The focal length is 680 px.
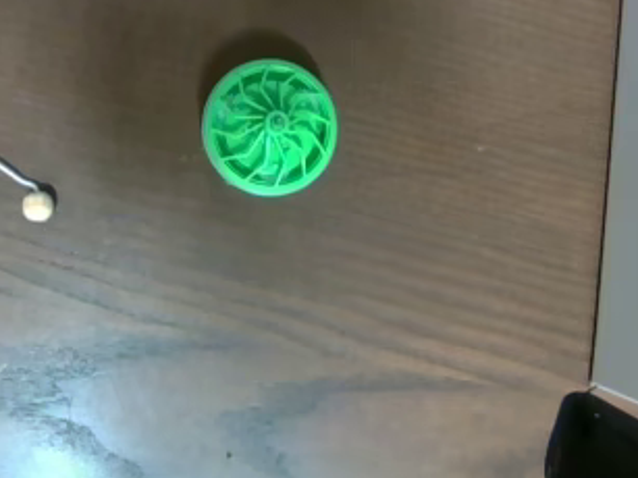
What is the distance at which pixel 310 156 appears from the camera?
25.6 centimetres

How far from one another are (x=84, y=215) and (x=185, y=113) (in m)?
0.058

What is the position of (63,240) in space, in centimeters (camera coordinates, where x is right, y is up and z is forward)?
(-10.2, -0.1, 26.0)

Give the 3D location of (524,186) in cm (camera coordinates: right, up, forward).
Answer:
(8.7, 2.3, 30.6)

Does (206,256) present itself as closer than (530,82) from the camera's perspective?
Yes

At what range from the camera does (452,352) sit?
301 mm

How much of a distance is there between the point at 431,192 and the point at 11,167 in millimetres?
174

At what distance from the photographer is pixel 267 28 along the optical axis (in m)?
0.275

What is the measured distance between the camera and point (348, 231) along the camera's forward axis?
0.288 m

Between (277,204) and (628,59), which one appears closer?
(277,204)

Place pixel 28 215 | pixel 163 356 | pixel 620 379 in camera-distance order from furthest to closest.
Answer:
pixel 620 379 > pixel 163 356 > pixel 28 215

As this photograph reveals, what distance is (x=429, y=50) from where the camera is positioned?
0.960 feet

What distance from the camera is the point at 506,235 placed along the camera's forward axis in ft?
1.000

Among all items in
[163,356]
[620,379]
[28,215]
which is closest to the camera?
[28,215]

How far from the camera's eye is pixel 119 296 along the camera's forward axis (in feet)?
0.874

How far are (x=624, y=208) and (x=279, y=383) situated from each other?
0.527 ft

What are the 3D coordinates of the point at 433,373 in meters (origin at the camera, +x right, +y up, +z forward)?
(0.047, -0.056, 0.300)

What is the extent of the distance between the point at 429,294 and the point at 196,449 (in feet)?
0.382

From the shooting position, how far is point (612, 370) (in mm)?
302

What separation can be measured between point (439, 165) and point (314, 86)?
0.234 feet

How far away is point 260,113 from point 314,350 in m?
0.102

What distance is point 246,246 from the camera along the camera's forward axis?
278 millimetres

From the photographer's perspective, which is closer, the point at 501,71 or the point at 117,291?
the point at 117,291
